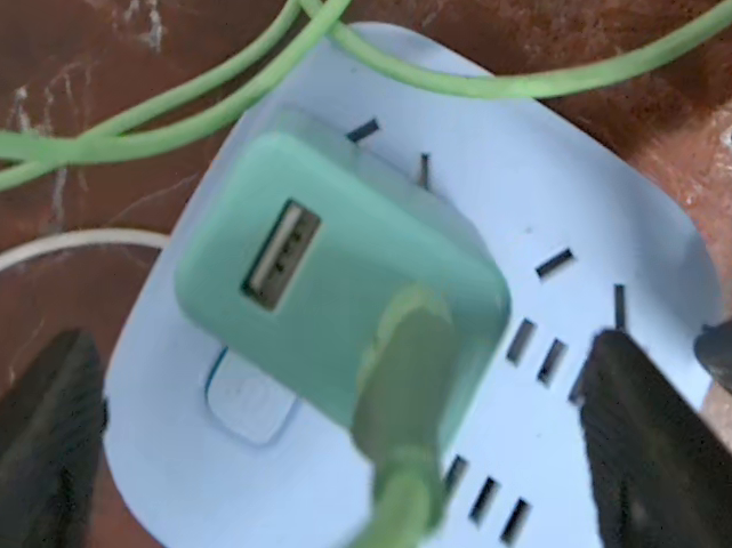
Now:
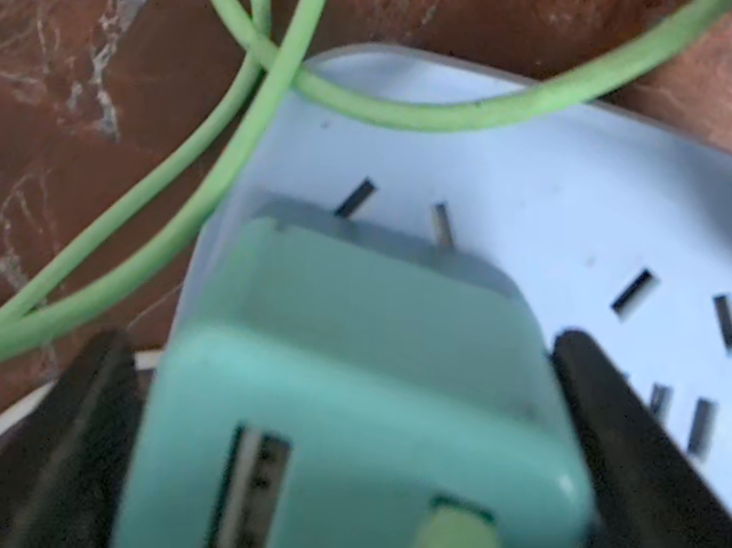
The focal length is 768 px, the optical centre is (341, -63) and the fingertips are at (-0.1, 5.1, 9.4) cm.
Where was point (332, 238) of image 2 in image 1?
[348, 143]
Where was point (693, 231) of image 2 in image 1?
[610, 231]
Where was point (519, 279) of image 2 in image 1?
[474, 222]
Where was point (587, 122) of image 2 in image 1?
[548, 126]
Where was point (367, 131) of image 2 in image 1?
[380, 80]
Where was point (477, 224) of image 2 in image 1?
[450, 175]
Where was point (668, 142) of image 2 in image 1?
[606, 159]
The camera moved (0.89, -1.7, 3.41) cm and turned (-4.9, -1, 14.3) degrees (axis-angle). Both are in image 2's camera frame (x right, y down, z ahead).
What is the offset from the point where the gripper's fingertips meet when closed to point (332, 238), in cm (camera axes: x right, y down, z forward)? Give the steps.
Match in image 1: (348, 143)
Lens distortion: small
With the camera's turn undone = (348, 143) rotated by (4.9, 1, -14.3) degrees = (403, 65)
Shift in y = 65 - 238 = -173 px
Pixels from centre = 65 - (-63) = 128 px
Depth = (focal length · move down - pixels from centre · move ahead) / shift = (768 · (-1.7) - 128 · 3.41) / (-173) = (-1305.6 - 436.48) / (-173) = -1742.08 / (-173) = 10.1 cm
Right of the camera ≈ -0.1 cm
Down from the camera ≈ 3.7 cm
Offset = (right, down, depth) - fingertips = (-0.1, 3.7, 10.1) - (-0.1, 5.1, 9.4) = (0.0, -1.4, 0.7) cm
Between the fingers? maybe
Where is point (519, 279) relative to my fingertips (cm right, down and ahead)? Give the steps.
Match in image 1: (474, 222)
Lens distortion: small
With the camera's turn undone = (474, 222) rotated by (4.9, 1, -14.3) degrees = (541, 109)
Shift in y = 109 - 279 = -170 px
Pixels from centre = 109 - (-63) = 172 px
Depth = (focal length · move down - pixels from centre · move ahead) / shift = (768 · (-1.7) - 172 · 3.41) / (-170) = (-1305.6 - 586.52) / (-170) = -1892.12 / (-170) = 11.1 cm
Right of the camera ≈ 2.6 cm
Down from the camera ≈ 4.7 cm
Offset = (right, down, depth) - fingertips = (2.6, 4.7, 11.1) - (-0.1, 5.1, 9.4) = (2.7, -0.4, 1.7) cm
Between the fingers? no
